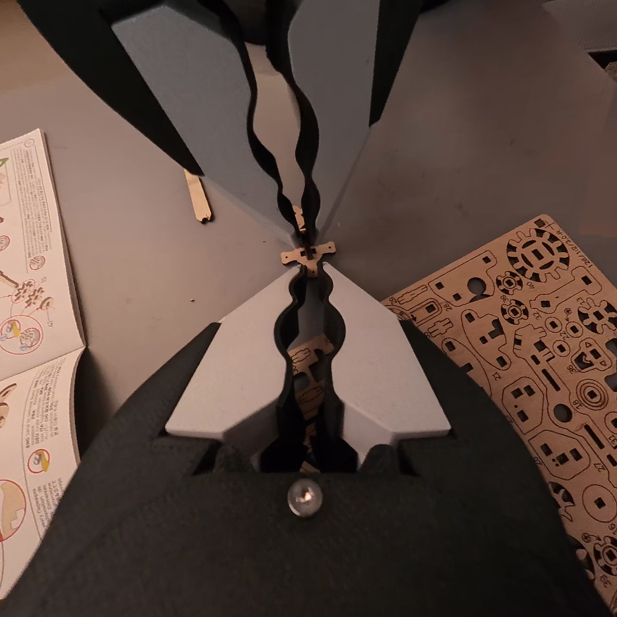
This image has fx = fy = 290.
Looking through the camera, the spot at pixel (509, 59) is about 182 mm away.
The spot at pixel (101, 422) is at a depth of 143 mm.
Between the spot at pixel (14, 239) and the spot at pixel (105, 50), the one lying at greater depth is the spot at pixel (14, 239).
